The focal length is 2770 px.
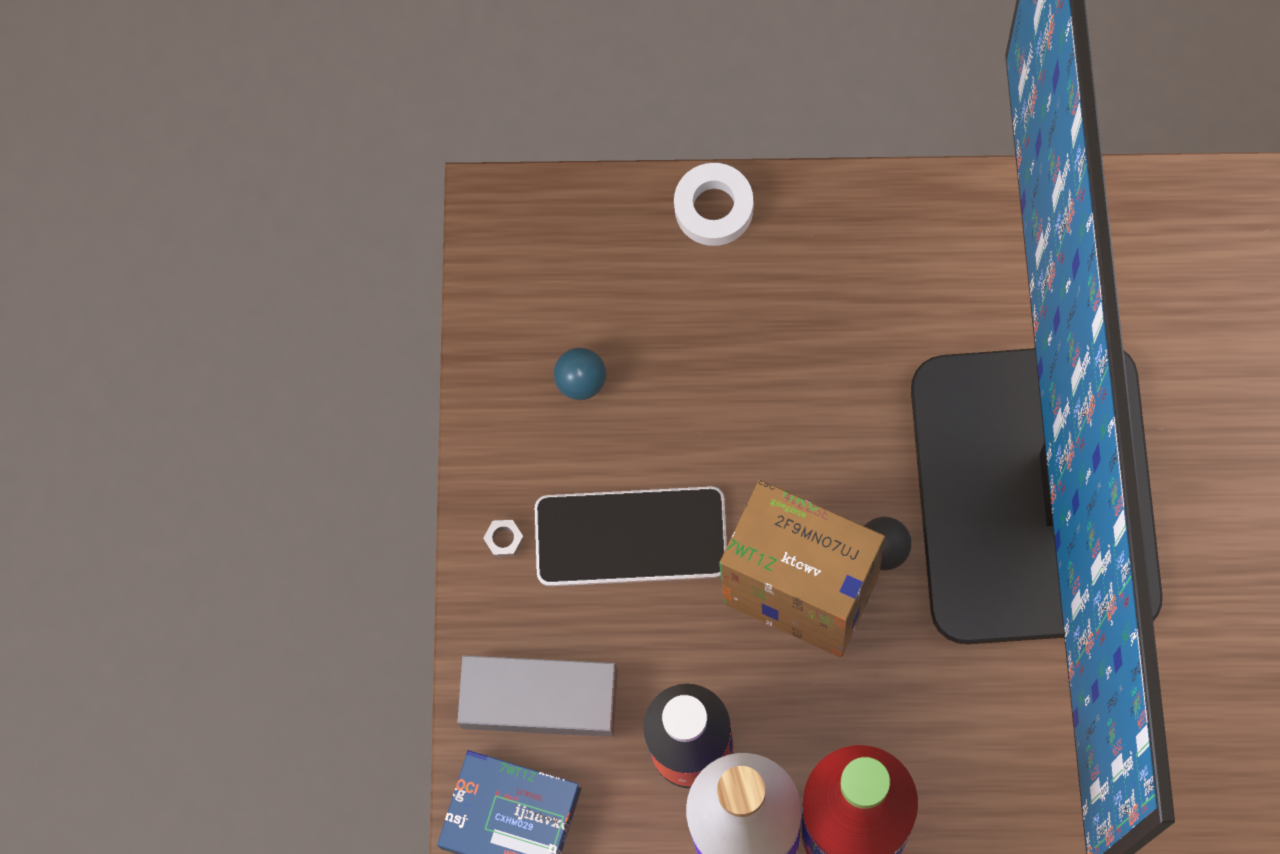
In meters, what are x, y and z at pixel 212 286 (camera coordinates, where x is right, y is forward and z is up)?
(-0.467, 3.021, 0.153)

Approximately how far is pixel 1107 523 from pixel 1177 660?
1.410ft

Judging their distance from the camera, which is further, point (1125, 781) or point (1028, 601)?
point (1028, 601)

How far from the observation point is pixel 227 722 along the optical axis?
2902 mm

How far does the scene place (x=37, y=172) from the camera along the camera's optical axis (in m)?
3.063

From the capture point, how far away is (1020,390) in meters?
2.073

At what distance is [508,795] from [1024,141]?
59.3 centimetres

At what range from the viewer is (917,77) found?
119.62 inches

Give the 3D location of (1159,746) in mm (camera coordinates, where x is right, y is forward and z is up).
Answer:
(284, 1515, -175)

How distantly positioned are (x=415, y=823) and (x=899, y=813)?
1.151m

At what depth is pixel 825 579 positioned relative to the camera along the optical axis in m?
1.895

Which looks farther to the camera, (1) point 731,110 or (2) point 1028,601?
(1) point 731,110

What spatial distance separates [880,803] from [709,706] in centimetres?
20.2

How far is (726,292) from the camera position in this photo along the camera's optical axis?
2.113 meters

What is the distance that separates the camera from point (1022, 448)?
6.765 feet

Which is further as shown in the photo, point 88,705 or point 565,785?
point 88,705

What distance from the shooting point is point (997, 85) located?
3031 mm
